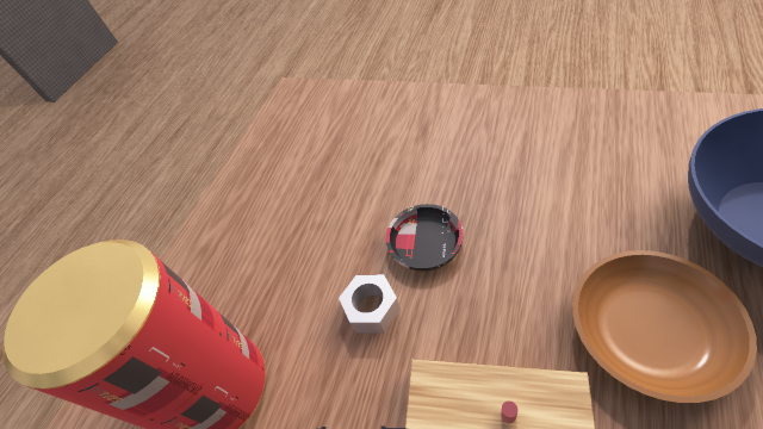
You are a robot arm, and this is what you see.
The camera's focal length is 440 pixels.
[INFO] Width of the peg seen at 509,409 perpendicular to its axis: 0.7 cm
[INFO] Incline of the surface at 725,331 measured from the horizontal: 42°
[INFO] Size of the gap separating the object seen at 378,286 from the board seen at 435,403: 2.9 cm
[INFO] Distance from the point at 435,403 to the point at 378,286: 7.7 cm
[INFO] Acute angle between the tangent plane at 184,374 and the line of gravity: 0°
